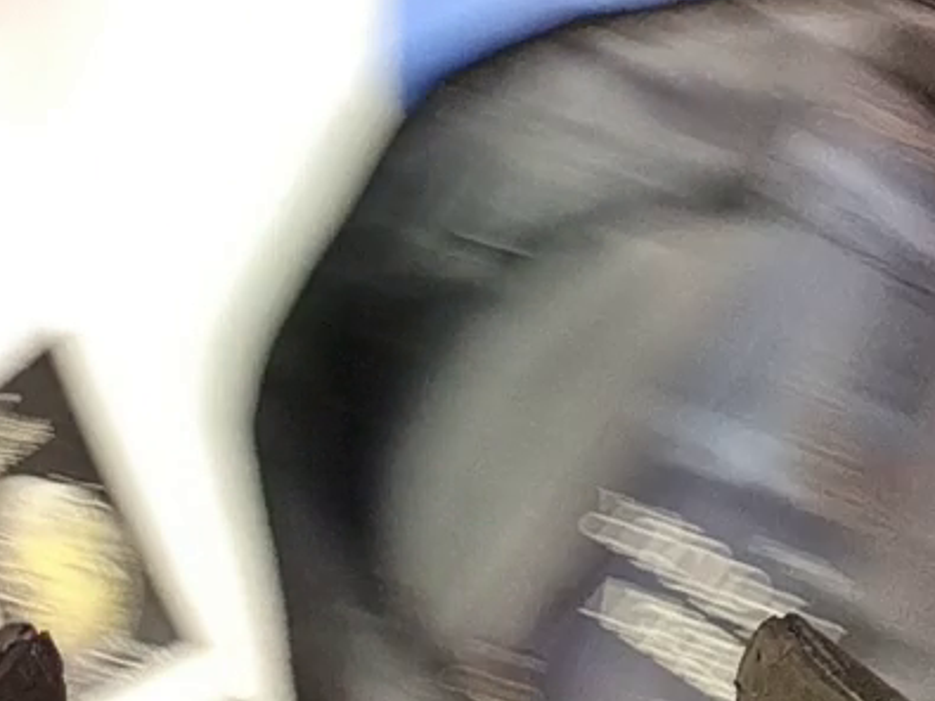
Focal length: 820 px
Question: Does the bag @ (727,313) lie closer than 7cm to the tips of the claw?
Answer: no

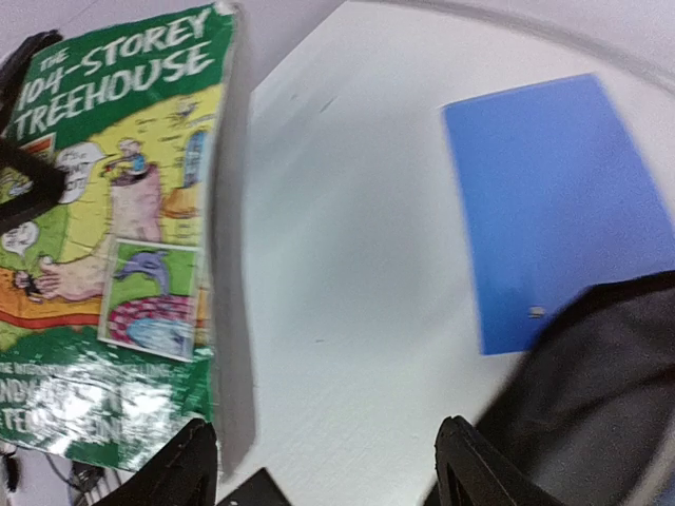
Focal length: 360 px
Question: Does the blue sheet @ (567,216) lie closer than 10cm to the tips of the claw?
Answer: no

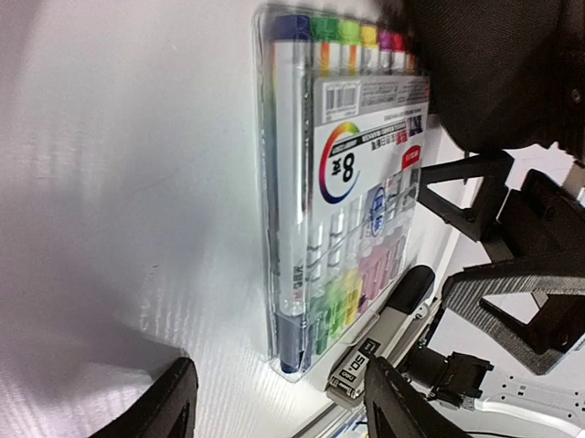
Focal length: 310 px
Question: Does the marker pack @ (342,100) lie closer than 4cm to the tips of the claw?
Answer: no

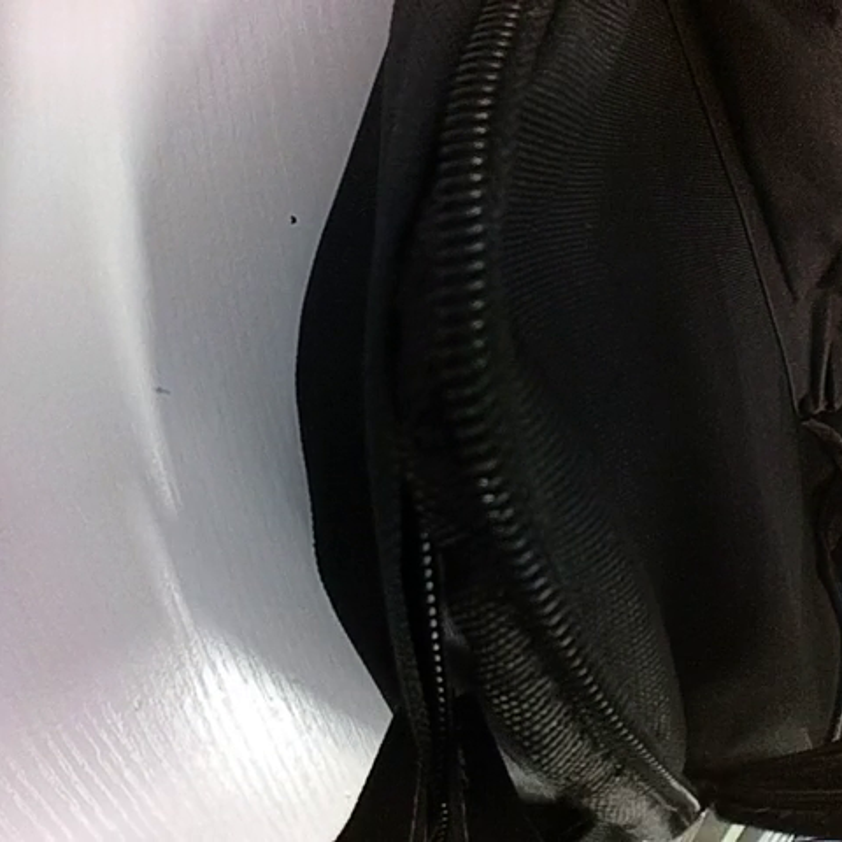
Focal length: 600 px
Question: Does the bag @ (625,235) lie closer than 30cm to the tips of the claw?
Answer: yes

